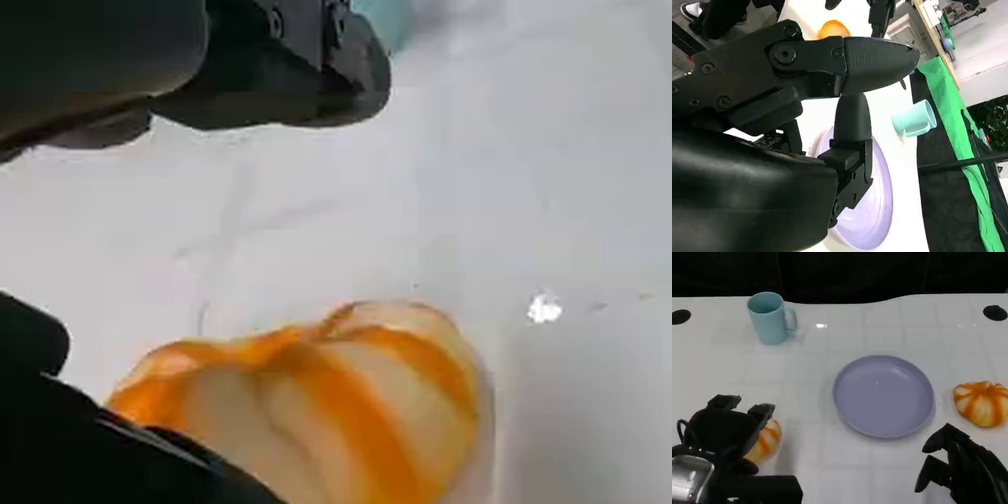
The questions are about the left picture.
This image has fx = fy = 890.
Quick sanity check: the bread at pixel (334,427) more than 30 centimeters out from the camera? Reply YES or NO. NO
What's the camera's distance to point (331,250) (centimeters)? 31.6 centimeters
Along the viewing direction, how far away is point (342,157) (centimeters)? 37.0 centimeters
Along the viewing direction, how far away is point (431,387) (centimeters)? 20.7 centimeters
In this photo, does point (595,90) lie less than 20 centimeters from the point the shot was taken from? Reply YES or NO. NO
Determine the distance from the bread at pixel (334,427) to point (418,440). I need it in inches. 0.8 inches
